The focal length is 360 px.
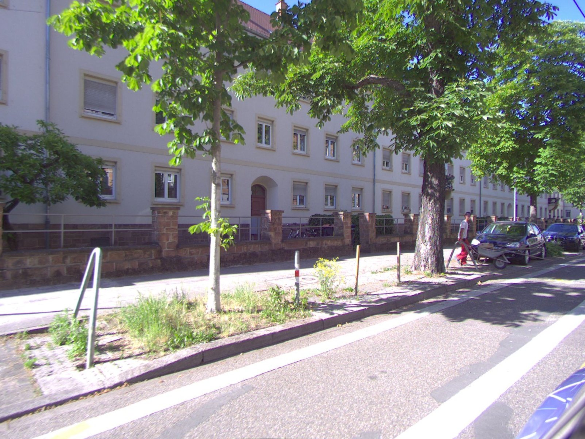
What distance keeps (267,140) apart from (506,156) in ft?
38.2

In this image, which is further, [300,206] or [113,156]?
[300,206]

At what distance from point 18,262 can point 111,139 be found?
312 inches

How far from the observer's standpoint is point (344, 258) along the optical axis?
1232 cm

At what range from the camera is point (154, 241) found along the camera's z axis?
29.5 ft

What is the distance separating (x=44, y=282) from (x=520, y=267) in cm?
1297

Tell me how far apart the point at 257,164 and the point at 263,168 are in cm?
44

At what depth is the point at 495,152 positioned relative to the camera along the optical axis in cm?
1993

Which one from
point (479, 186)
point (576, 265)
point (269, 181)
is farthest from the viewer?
point (479, 186)

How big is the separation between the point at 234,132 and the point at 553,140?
52.7 feet

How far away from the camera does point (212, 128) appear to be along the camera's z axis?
16.8ft

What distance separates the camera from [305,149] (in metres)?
21.2

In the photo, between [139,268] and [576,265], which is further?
[576,265]

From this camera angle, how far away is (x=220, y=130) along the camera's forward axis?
5526 mm

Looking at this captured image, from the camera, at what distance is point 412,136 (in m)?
8.93

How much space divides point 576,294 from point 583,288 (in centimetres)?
87

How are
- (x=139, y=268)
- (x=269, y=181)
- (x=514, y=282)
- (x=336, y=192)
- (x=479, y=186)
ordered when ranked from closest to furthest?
1. (x=139, y=268)
2. (x=514, y=282)
3. (x=269, y=181)
4. (x=336, y=192)
5. (x=479, y=186)

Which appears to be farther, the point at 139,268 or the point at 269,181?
the point at 269,181

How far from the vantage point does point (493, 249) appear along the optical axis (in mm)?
11784

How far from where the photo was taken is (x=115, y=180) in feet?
45.0

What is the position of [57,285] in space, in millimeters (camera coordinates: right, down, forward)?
(-4731, 1273, 7035)

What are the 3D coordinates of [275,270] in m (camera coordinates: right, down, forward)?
(-0.45, 1.29, 9.49)

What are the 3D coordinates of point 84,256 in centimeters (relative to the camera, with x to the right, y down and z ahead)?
(-449, 76, 755)
